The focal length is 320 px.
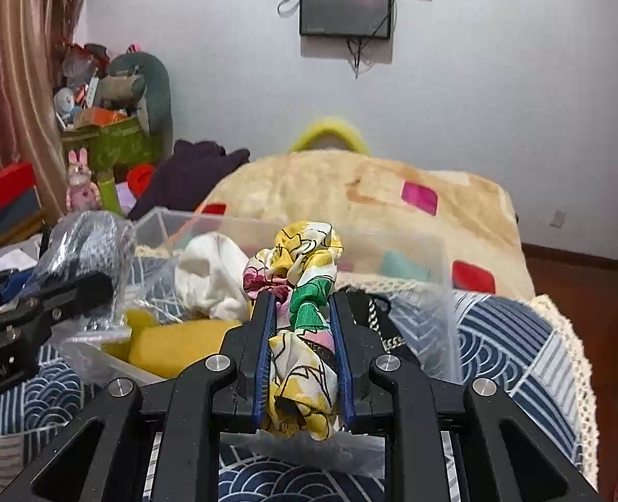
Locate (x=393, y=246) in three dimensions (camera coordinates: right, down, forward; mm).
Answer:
(64, -3, 236)

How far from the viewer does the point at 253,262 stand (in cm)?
14.0

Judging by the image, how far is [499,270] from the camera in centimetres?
51.0

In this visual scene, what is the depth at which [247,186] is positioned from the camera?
26.99 inches

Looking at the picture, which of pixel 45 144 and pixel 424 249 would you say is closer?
pixel 424 249

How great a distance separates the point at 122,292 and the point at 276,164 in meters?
0.652

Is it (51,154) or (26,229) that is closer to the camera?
(26,229)

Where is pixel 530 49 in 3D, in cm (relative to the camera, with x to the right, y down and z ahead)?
(100.4, -86.1, 93.9)

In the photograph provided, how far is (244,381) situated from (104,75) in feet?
6.605

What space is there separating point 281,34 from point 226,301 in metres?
1.425

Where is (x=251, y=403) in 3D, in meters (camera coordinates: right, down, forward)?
(-0.012, 0.034, 0.064)

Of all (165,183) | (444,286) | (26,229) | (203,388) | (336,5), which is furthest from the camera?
(336,5)

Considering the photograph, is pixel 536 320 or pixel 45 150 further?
pixel 45 150

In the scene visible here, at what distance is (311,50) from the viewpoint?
122.7 centimetres

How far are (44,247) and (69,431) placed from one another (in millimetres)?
773

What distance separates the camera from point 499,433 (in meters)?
0.051

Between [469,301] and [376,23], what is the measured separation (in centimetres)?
125.6

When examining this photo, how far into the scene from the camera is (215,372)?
0.070 metres

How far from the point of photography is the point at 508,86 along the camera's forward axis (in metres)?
1.075

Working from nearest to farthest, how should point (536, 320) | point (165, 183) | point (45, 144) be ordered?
point (536, 320), point (165, 183), point (45, 144)

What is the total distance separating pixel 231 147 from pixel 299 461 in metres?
1.633

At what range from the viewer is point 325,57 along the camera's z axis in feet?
4.035

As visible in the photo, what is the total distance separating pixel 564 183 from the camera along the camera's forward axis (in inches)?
47.84
